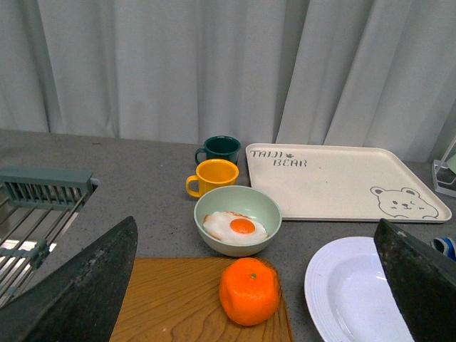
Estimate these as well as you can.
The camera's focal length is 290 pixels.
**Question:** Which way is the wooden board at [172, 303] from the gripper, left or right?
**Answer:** Left

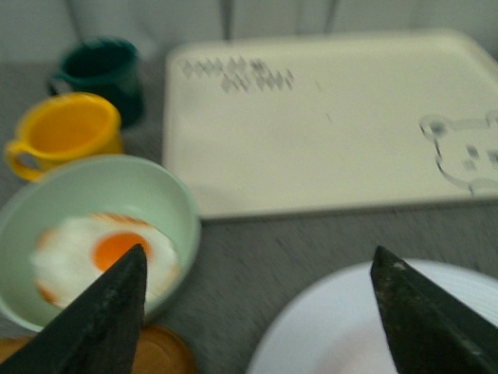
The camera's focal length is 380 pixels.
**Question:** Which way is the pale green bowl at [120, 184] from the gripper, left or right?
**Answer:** Left

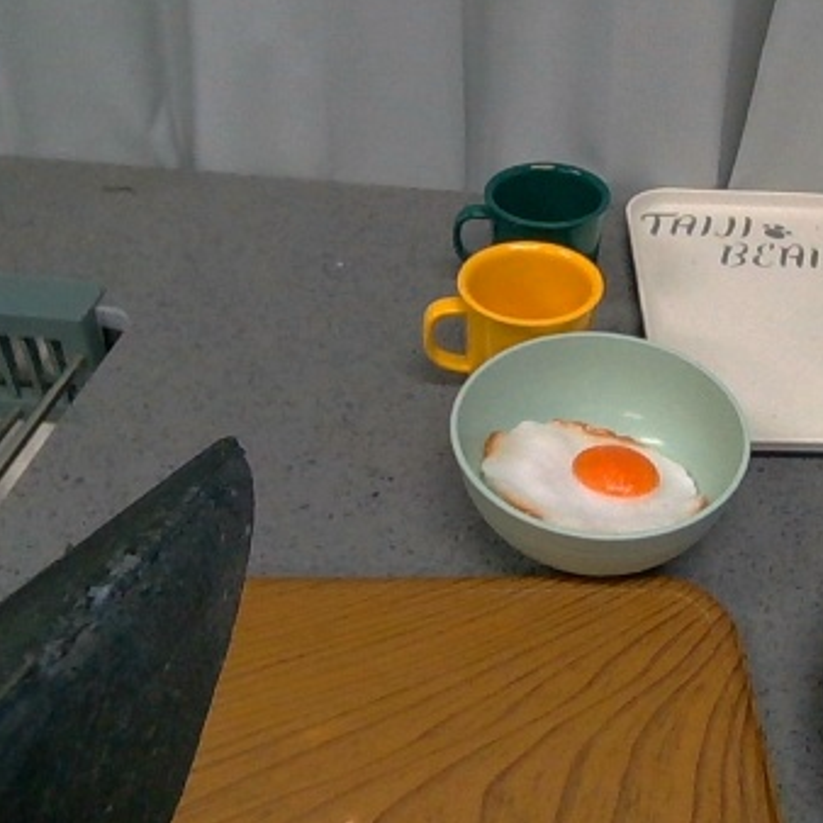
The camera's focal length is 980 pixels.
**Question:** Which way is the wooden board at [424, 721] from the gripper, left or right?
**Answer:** Left

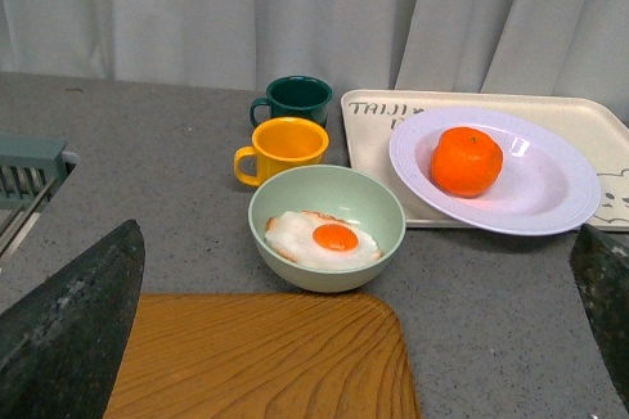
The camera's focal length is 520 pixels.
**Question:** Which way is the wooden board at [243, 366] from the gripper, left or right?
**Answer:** Left

